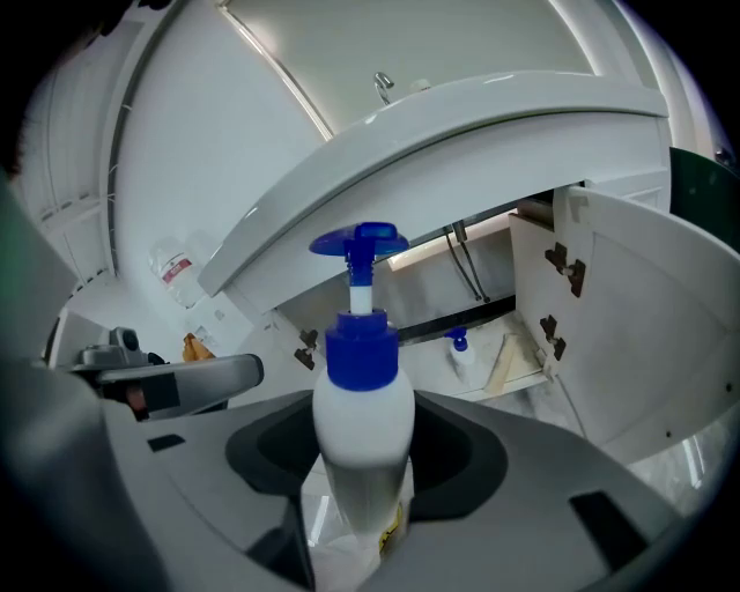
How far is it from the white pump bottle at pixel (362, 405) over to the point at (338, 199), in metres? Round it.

That's roughly 0.21 metres.

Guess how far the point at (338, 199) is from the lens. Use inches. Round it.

Close to 7 inches.

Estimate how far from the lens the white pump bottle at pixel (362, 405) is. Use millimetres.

About 64 millimetres from the camera.

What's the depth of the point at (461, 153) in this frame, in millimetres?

It's 140 millimetres away.

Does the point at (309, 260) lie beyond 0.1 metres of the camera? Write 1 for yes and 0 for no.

1

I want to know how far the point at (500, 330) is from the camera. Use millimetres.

Roughly 509 millimetres from the viewpoint.

